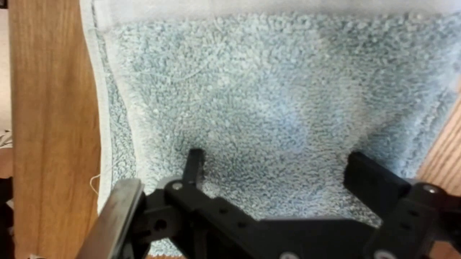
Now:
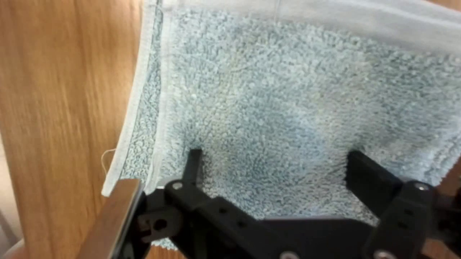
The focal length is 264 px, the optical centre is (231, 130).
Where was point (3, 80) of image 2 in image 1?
out of view
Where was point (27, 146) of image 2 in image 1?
[39, 30]
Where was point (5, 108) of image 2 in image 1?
out of view
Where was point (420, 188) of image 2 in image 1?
on the gripper
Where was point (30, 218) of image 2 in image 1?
[25, 115]
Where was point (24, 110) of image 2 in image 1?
out of view
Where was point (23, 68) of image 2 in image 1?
out of view
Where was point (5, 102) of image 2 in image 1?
out of view
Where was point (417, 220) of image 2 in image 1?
on the gripper
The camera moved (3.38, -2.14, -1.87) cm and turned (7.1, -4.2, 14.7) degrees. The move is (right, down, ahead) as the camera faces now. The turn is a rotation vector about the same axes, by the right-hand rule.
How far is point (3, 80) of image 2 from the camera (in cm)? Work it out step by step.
Match in image 1: out of view, so can't triangulate
Depth ≈ 17.1 cm
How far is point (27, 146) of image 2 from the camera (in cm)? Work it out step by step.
Match in image 1: (39, 30)
Lens distortion: small
With the camera's turn undone = (39, 30) rotated by (-7.1, 4.2, -14.7) degrees = (58, 114)
Disparity in y = 114 - 146 = -32 px
Pixels from centre = 114 - 130 = -16 px
Depth = (focal length × move down - pixels from centre × move ahead) / disparity = (264 × (-2.14) - (-16) × (-1.87)) / (-32) = (-564.96 - 29.92) / (-32) = -594.88 / (-32) = 18.6 cm
